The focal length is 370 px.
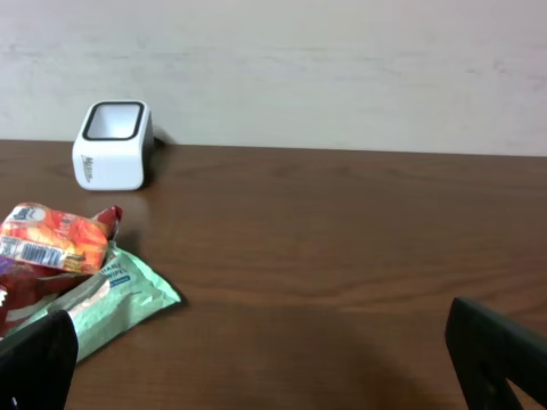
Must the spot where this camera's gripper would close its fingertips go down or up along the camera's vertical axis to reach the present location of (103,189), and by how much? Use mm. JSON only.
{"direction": "up", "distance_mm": 54}

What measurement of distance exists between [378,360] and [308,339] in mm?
53

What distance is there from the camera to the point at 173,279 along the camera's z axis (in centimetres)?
33.7

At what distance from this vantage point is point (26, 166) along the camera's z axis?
1.697 feet

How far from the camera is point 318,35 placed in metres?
0.519

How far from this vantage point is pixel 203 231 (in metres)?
0.402

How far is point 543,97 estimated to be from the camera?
565mm

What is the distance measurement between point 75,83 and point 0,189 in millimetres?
198

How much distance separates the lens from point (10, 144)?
0.586 metres

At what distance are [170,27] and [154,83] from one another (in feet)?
0.280

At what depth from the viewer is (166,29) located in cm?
51.3

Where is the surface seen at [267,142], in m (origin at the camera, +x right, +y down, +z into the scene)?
(-0.011, -0.101, 0.605)

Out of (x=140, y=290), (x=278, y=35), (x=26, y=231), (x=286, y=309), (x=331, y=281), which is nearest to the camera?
(x=26, y=231)

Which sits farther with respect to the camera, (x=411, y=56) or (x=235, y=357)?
(x=411, y=56)

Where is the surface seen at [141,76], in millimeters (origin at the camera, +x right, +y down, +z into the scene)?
(-200, -194, 547)

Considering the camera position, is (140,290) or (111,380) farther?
(140,290)

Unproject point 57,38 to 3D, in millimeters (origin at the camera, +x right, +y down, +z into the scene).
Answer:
(-316, -244, 518)

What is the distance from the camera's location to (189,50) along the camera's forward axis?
20.81 inches

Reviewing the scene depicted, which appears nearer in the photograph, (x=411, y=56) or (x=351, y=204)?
(x=351, y=204)

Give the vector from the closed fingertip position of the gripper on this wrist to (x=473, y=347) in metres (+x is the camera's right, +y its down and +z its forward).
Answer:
(0.051, -0.002, -0.009)

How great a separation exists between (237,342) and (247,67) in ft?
1.321

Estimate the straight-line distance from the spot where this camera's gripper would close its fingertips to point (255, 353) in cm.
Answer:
19.6

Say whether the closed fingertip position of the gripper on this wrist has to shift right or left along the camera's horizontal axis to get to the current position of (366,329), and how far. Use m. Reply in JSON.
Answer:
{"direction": "right", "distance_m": 0.079}

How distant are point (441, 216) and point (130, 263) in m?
0.350

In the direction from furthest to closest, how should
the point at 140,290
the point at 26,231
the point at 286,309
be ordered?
the point at 286,309 → the point at 140,290 → the point at 26,231

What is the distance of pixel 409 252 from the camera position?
1.269ft

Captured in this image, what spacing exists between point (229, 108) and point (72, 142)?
10.80 inches
